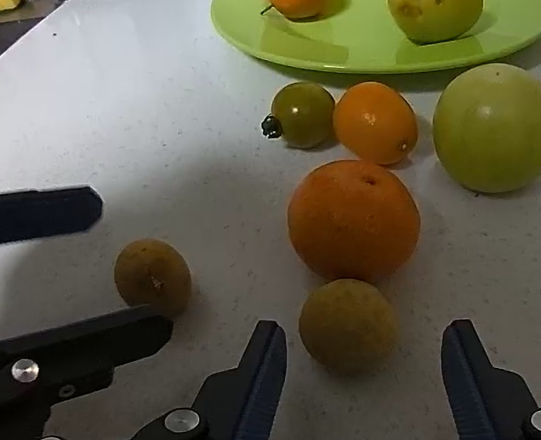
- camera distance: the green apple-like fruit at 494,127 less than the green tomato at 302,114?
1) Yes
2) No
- 1
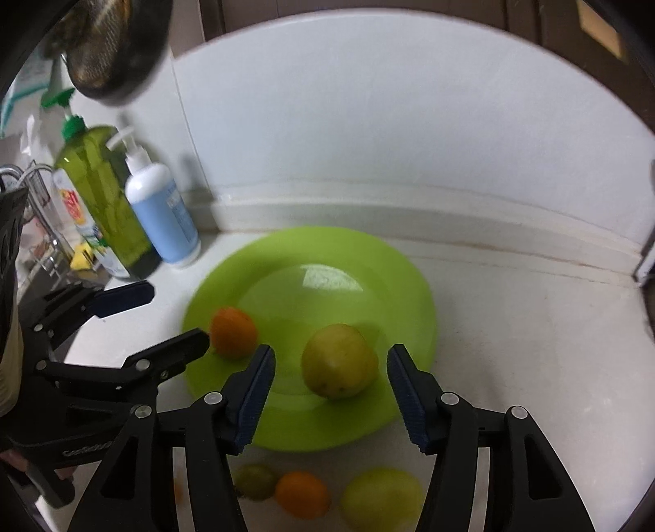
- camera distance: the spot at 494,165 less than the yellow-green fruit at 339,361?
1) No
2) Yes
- 1
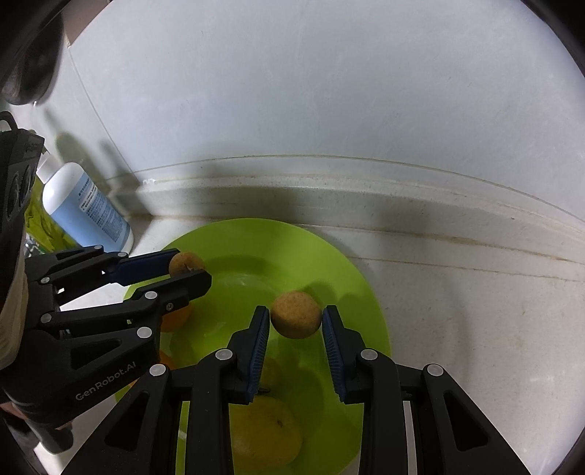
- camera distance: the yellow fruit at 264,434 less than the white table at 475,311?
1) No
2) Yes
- 2
